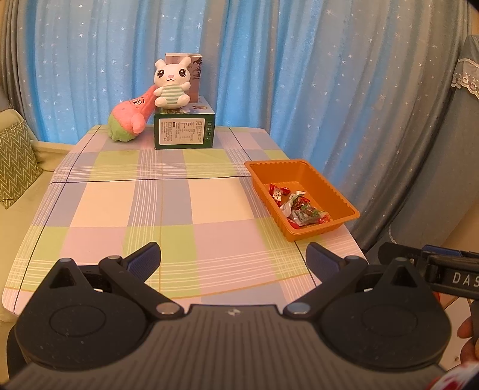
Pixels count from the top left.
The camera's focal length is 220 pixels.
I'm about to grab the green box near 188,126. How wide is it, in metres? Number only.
0.144
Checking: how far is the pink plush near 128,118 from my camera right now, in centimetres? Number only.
69.0
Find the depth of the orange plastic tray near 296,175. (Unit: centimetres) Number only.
67.8
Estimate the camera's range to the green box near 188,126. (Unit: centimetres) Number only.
71.3
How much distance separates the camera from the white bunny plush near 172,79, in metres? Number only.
0.645
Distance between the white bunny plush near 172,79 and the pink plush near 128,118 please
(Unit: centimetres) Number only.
20.3
